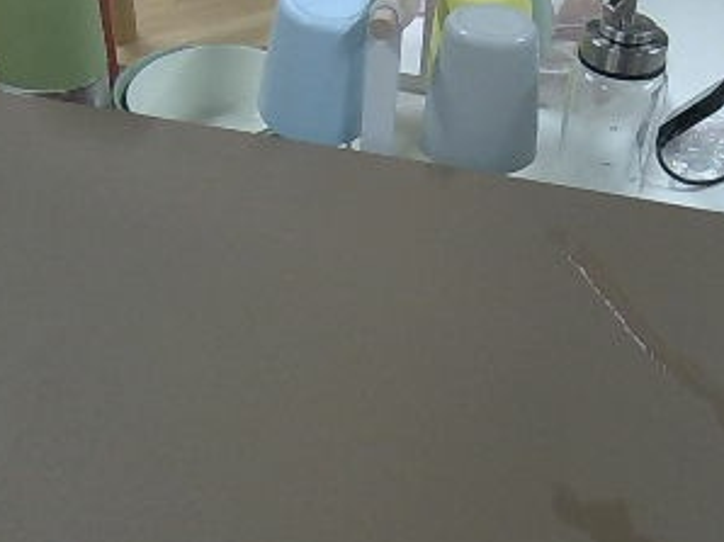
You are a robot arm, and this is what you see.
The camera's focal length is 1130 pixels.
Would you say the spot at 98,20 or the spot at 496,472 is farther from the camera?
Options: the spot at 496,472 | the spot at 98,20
the spot at 98,20
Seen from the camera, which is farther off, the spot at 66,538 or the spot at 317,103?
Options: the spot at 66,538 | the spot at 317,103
the spot at 317,103
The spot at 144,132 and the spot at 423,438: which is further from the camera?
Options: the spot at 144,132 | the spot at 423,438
the spot at 144,132
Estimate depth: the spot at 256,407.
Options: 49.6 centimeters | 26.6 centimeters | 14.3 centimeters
49.6 centimeters
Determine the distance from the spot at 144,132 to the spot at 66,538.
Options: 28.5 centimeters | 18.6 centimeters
28.5 centimeters
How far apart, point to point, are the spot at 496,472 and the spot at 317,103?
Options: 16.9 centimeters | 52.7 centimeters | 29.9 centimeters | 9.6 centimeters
29.9 centimeters
